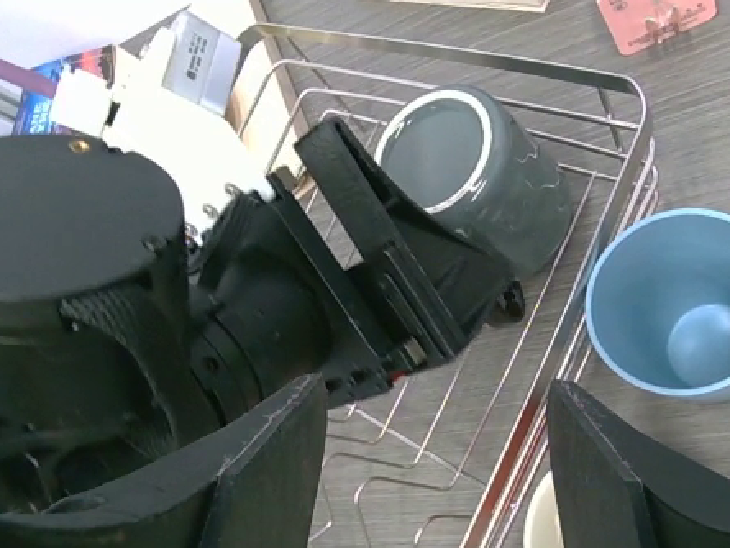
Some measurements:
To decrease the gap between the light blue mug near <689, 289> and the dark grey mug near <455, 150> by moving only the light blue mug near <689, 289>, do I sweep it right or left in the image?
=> Left.
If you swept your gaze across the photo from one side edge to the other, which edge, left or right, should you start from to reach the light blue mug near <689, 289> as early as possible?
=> Right.
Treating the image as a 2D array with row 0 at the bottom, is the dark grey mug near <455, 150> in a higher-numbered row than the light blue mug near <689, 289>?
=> Yes.
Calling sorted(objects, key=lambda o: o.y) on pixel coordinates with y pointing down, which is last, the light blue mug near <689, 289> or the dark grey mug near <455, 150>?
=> The light blue mug.
